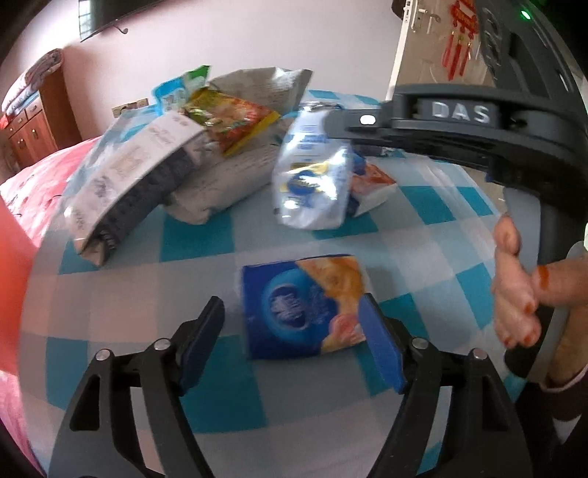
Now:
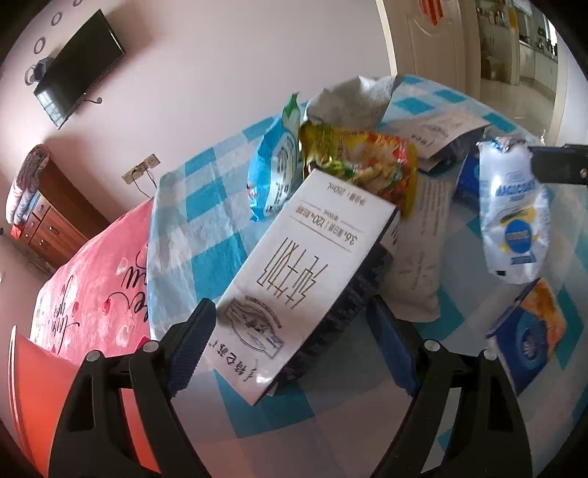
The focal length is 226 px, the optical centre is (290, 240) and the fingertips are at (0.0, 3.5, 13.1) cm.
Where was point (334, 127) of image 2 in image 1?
[221, 93]
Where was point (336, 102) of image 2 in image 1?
[243, 80]
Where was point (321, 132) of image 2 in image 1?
[209, 94]
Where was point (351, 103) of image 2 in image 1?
[259, 86]
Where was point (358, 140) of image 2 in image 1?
[226, 102]
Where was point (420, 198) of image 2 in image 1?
[252, 151]
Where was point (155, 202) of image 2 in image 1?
[111, 126]
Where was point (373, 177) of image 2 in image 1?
[216, 123]
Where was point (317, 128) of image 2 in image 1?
[209, 92]
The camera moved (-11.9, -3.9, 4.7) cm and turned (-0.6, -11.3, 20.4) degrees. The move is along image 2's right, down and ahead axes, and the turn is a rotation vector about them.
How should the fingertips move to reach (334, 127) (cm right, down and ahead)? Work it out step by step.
Same point in image 1: (221, 93)
Lens distortion: too large to triangulate
Depth by eye ~ 16.0 cm
Right of the camera ~ 3.4 cm
Down from the camera ~ -8.9 cm
From the fingertips = (right, down, depth) - fingertips = (3.4, -8.9, 16.0) - (0.0, 3.5, 13.1) = (3.4, -12.4, 2.9) cm
If I closed now, would that point be between the fingertips? no
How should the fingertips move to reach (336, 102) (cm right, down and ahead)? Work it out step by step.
Same point in image 1: (243, 80)
Lens distortion: too large to triangulate
Depth by eye ~ 17.3 cm
Right of the camera ~ 4.2 cm
Down from the camera ~ -12.5 cm
From the fingertips = (right, down, depth) - fingertips = (4.2, -12.5, 17.3) - (0.0, 3.5, 13.1) = (4.2, -16.0, 4.2) cm
If I closed now, would that point be between the fingertips? no
